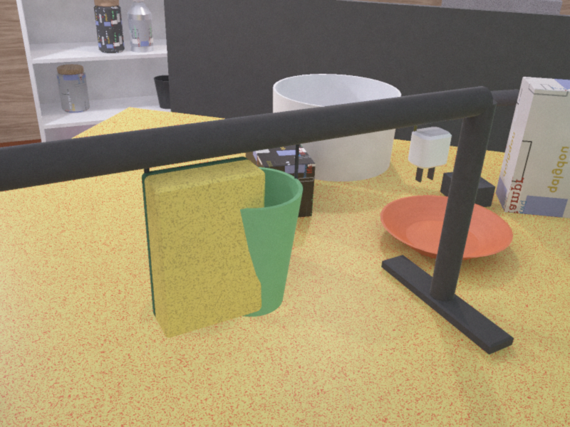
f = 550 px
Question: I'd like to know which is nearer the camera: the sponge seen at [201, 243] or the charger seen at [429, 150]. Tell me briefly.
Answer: The sponge, I think.

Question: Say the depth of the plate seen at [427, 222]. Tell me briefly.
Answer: It's about 716 millimetres away.

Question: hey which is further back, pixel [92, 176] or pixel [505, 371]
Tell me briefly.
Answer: That would be pixel [505, 371].

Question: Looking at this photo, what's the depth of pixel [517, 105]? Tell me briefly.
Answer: Roughly 746 millimetres from the viewpoint.

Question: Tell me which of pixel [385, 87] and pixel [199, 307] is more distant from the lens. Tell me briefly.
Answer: Pixel [385, 87] is the farther one.

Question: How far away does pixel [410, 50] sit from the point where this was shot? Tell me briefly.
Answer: Its depth is about 1132 millimetres.

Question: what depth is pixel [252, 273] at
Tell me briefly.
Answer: Maybe 388 millimetres.

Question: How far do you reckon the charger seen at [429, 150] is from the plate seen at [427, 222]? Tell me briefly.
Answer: I get 295 millimetres.

